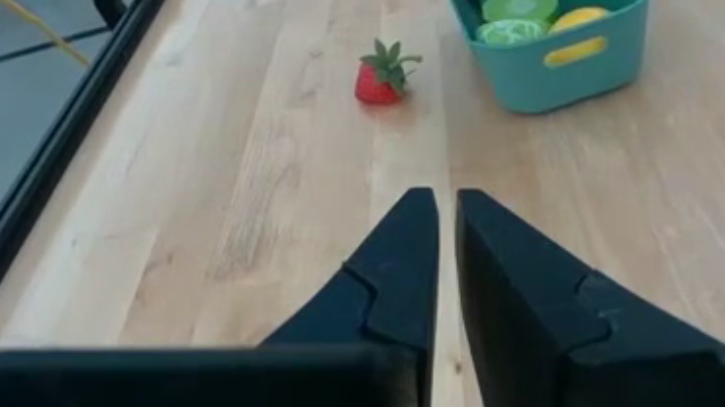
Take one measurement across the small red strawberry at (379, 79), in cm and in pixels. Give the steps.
True size ≈ 4.3 cm
Endpoints: (368, 102), (399, 43)
Apparent size = √((399 - 368)² + (102 - 43)²) = 67 px
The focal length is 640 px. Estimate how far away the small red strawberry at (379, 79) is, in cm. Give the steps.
Distance from the camera = focal length × true size / apparent size = 640 × 4.3 / 67 = 41.1 cm
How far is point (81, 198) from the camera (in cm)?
45.3
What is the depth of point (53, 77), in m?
2.55
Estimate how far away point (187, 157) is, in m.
0.45
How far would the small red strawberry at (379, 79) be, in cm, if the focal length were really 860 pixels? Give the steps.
Distance from the camera = focal length × true size / apparent size = 860 × 4.3 / 67 = 55.2 cm
